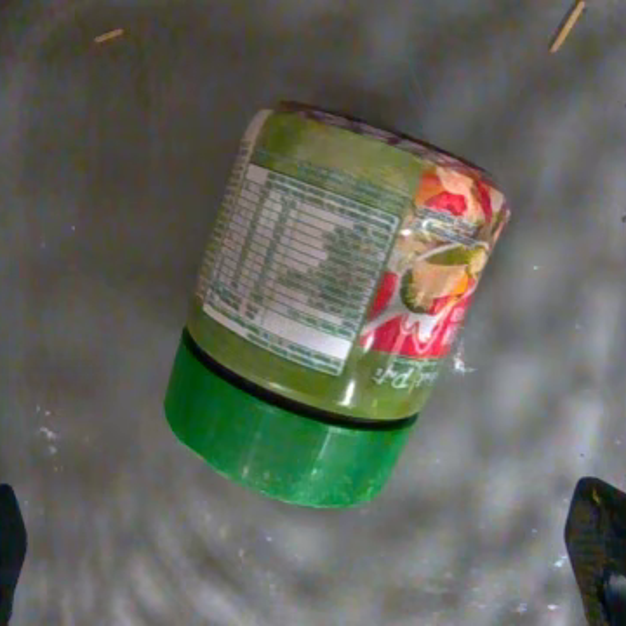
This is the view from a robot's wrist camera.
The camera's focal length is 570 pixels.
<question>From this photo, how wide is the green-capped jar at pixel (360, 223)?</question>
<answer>around 0.061 meters</answer>
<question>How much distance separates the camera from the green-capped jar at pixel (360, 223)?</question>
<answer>around 0.114 meters</answer>
